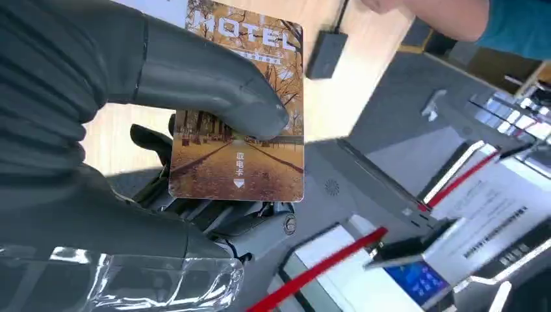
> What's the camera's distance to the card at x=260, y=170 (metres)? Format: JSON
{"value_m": 0.12}
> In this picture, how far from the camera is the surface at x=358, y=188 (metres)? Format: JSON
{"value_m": 1.38}
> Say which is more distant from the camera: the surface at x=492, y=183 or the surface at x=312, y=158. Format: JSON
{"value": "surface at x=492, y=183"}
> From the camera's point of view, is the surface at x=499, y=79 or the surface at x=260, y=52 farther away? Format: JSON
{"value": "surface at x=499, y=79"}
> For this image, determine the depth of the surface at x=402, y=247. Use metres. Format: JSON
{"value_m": 1.21}
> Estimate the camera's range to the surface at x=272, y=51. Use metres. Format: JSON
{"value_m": 0.12}
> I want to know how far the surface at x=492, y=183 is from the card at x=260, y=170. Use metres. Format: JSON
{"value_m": 6.48}
